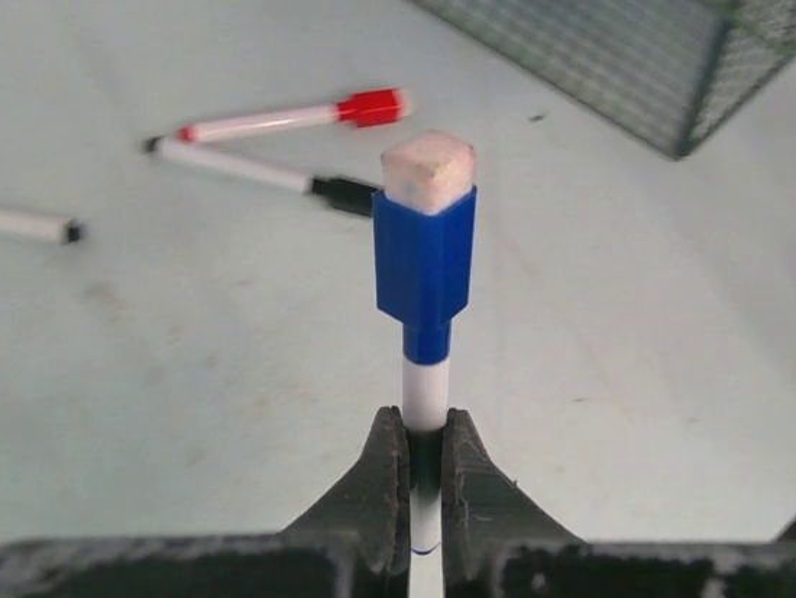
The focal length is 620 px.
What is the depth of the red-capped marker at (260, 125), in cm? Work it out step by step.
Physical size ~ 11.3 cm
Endpoints: (178, 138), (412, 102)
Size in the image = sqrt((412 - 178)**2 + (138 - 102)**2) = 237 px
Distance from the camera = focal length * physical size / size in the image = 620 * 11.3 / 237 = 29.6 cm
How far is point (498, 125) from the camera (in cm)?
33.5
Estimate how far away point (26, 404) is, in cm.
23.5
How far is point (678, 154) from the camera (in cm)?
36.2
